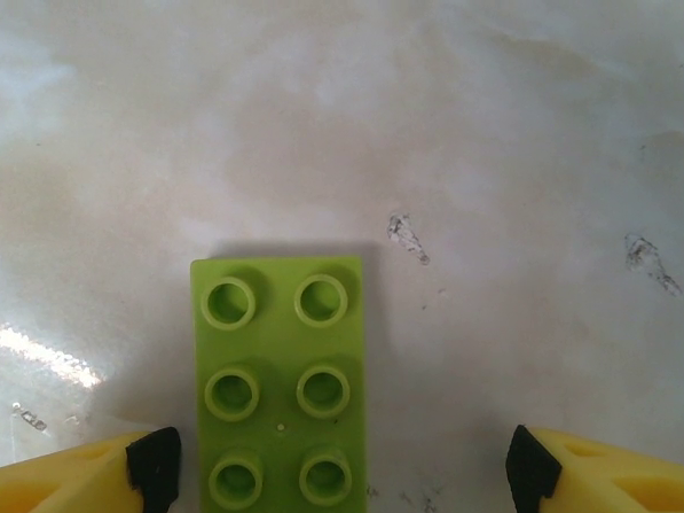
The move that takes the tool tip to the lime green lego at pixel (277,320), in its own frame, is 0 inches to the left, 1 inch up and 0 inches forward.
